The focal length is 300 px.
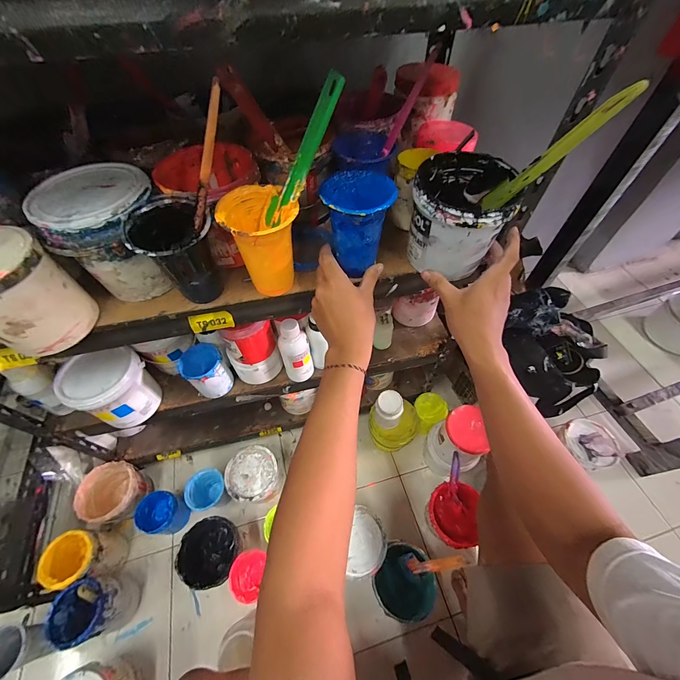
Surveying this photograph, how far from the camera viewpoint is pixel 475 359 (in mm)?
376

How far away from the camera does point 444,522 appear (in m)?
0.734

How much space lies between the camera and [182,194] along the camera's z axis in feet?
1.144

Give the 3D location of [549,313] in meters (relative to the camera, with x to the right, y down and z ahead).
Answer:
(0.475, -0.060, 0.690)

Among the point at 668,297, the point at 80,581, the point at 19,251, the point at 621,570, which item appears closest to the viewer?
the point at 621,570

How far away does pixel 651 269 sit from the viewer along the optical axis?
1189 millimetres

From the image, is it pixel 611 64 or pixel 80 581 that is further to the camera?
pixel 80 581

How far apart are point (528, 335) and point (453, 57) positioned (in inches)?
23.22

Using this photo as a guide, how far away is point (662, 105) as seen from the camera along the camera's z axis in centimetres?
57.4

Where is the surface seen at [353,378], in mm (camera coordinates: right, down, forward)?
(16, 44, 349)

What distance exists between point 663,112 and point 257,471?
1121mm

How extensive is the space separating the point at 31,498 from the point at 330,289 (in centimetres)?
84.5

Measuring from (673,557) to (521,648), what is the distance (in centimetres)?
63.0

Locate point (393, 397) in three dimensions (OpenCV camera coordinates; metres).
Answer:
(0.125, 0.135, 0.715)

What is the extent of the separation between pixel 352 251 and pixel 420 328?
1.200ft

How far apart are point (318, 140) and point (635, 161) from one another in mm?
769

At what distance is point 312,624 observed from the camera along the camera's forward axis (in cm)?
22.4

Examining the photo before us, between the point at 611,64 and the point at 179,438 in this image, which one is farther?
the point at 179,438

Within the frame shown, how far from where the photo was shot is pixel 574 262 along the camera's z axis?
115.2cm

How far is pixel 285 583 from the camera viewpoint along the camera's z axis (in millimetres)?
241

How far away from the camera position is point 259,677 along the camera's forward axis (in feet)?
0.683

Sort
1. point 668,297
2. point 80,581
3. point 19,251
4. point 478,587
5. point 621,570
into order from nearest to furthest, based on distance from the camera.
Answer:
point 621,570, point 19,251, point 478,587, point 80,581, point 668,297

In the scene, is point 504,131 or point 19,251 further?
point 504,131
